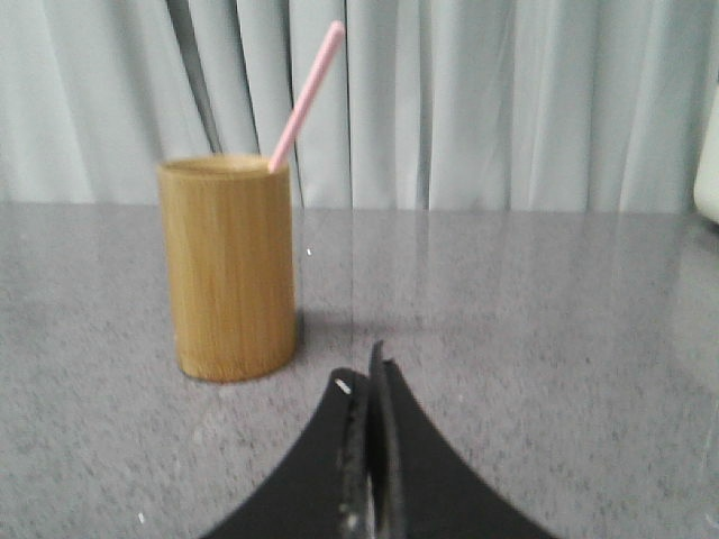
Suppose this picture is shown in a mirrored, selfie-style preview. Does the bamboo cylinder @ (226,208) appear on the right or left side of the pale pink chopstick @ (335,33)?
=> right
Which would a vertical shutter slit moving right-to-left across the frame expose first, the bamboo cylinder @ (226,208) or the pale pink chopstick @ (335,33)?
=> the pale pink chopstick
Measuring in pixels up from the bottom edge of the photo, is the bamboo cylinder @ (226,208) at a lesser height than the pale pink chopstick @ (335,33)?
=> yes
